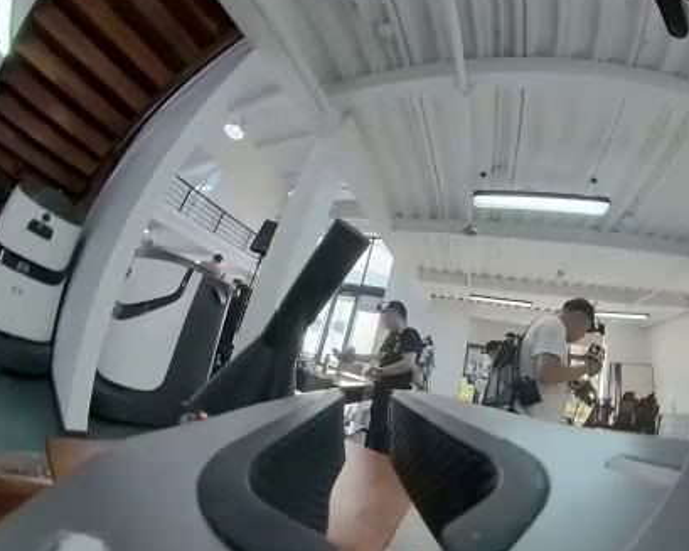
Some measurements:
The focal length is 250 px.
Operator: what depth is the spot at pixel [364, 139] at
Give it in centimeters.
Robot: about 224.8cm
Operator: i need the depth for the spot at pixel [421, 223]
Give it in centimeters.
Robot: about 318.0cm
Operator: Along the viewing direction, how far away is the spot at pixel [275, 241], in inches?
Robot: about 67.7in
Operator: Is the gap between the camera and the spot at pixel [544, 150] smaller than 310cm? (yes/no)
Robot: yes
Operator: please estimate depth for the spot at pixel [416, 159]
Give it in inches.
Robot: about 90.5in
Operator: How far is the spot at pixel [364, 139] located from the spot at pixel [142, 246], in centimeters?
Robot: about 203.5cm
